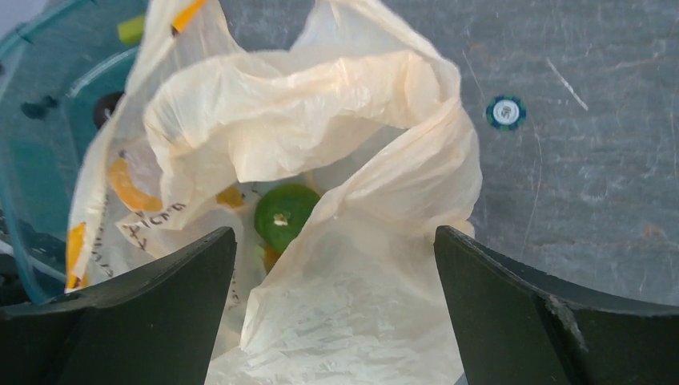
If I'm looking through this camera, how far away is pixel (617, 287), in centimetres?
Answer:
32.9 cm
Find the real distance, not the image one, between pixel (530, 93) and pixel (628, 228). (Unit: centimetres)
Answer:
16.6 cm
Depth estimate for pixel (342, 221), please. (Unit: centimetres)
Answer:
15.0 cm
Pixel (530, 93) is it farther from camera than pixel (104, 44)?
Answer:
no
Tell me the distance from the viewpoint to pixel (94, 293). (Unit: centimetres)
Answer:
7.9 cm
